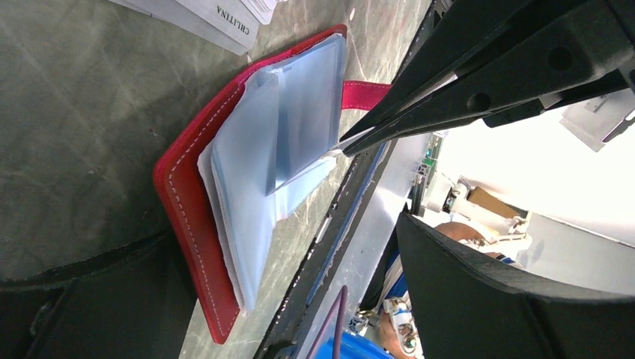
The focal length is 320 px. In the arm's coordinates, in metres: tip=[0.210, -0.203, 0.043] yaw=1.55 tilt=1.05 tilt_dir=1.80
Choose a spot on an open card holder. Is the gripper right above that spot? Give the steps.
Open card holder: at (187, 216)
Where the gripper would land: (266, 203)
Gap right in the image ≈ -0.045 m
Gap up in the image ≈ 0.031 m, after correcting for the viewing angle (in raw pixels, the point is below the landing spot)
Image right, in the arm's axes = (cos(yaw), sin(yaw)) = (cos(1.55), sin(1.55)) = (0.021, 1.000)
Image up, in the arm's axes = (-sin(yaw), cos(yaw)) = (-1.000, 0.021)
Move = gap right × image right + gap up × image up = -0.045 × (0.021, 1.000) + 0.031 × (-1.000, 0.021) = (-0.032, -0.044) m
Target = tip + move = (0.210, -0.203) + (-0.032, -0.044) = (0.178, -0.247) m
Distance to move = √((-0.032)² + (-0.044)²) = 0.054 m
Lined up (within 0.02 m)? 0.054 ≥ 0.02, so no
